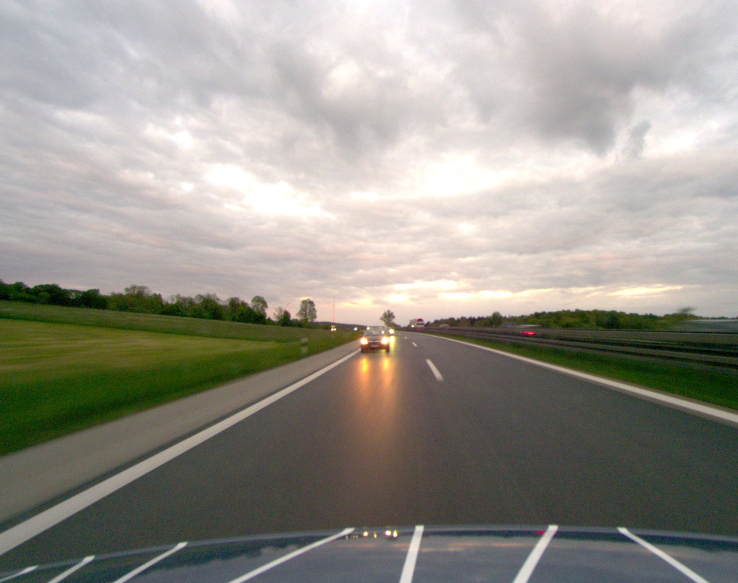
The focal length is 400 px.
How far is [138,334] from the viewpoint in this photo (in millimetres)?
36915

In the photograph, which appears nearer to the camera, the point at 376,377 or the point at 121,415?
the point at 121,415

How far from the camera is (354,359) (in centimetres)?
2035

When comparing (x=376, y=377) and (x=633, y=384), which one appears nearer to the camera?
(x=633, y=384)

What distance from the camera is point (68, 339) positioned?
27.7 m

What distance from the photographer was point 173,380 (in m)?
12.3

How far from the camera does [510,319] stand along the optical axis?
235 feet

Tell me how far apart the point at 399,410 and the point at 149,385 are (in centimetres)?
710

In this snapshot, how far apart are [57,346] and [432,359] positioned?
20.1m

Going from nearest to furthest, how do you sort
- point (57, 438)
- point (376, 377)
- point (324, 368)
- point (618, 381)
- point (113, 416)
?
1. point (57, 438)
2. point (113, 416)
3. point (618, 381)
4. point (376, 377)
5. point (324, 368)

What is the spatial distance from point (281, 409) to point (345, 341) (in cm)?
3038

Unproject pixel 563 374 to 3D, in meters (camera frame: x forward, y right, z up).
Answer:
(11.05, 5.89, -2.48)

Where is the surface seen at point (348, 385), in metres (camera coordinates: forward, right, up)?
(11.18, -0.49, -2.67)

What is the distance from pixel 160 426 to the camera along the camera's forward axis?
742 centimetres

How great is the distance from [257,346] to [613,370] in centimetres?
3042

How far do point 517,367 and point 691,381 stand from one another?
584 cm

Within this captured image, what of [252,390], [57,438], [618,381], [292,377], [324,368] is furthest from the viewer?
[324,368]

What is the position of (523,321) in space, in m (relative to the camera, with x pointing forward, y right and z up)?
(70.48, 29.27, -5.59)

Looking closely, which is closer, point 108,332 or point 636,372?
point 636,372

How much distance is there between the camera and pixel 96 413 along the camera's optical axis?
25.7 ft

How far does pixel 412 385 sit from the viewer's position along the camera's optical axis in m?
10.5

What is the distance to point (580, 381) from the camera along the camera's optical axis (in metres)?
9.67

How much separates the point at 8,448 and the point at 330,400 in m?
5.15
